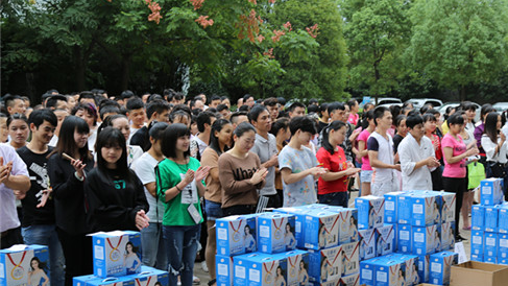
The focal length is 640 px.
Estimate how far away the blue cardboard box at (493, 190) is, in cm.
719.1
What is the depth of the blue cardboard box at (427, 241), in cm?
609.8
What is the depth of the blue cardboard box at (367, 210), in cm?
584.8
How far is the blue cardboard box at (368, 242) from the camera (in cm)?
580.5
